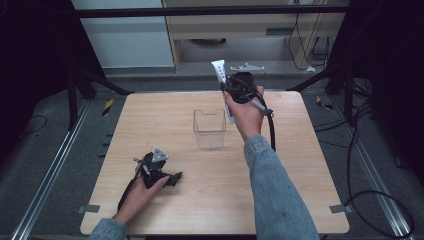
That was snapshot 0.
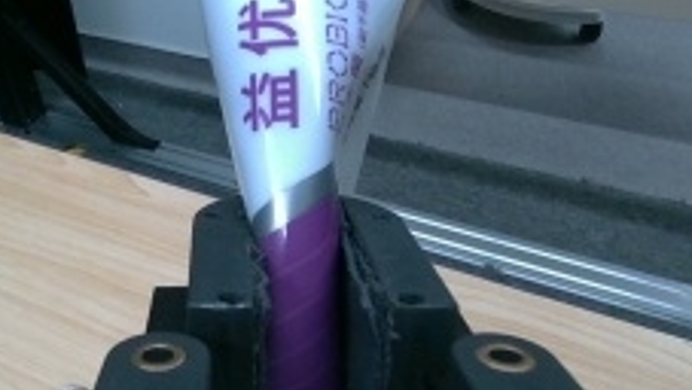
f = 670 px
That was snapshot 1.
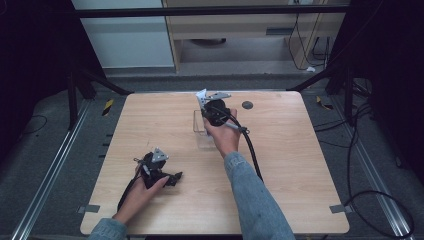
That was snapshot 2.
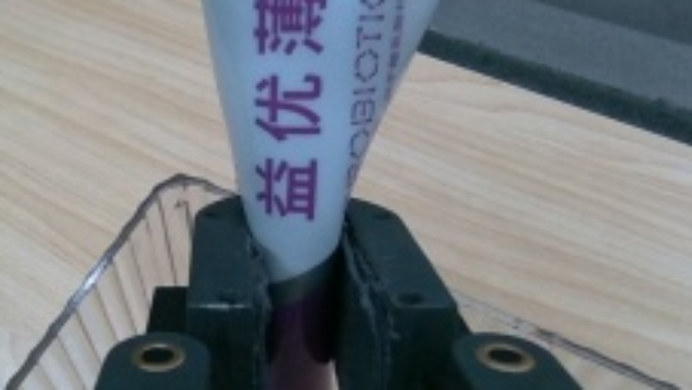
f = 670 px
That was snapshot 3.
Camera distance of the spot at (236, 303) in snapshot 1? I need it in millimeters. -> 75 mm
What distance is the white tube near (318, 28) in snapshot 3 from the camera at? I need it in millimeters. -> 74 mm
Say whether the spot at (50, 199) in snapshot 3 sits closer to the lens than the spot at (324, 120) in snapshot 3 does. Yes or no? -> No
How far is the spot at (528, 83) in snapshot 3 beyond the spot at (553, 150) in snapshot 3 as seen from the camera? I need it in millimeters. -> 1004 mm
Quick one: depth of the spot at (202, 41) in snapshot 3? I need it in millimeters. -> 357 mm
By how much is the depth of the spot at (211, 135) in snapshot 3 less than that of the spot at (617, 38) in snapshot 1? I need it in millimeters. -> 1551 mm
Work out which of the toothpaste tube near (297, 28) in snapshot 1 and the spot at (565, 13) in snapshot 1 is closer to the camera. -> The toothpaste tube near (297, 28) in snapshot 1
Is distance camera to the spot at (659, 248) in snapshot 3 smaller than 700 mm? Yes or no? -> Yes
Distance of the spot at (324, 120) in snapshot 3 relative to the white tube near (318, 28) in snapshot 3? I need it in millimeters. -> 11 mm
